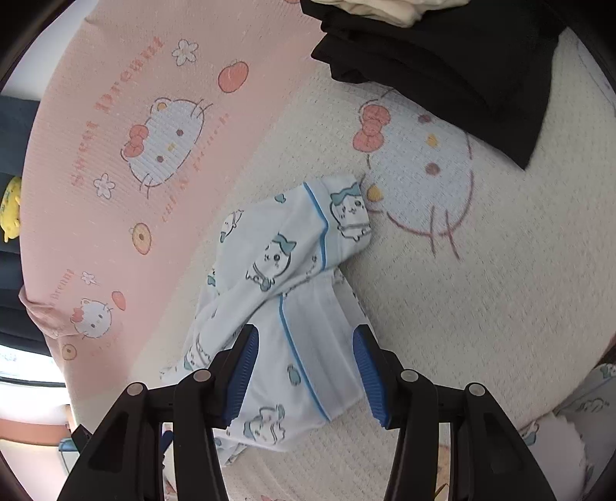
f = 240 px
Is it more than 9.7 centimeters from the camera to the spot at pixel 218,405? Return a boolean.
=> False
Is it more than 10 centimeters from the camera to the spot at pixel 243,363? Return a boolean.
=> False
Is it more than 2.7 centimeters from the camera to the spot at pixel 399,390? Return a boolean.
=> True
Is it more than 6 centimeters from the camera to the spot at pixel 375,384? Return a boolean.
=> True
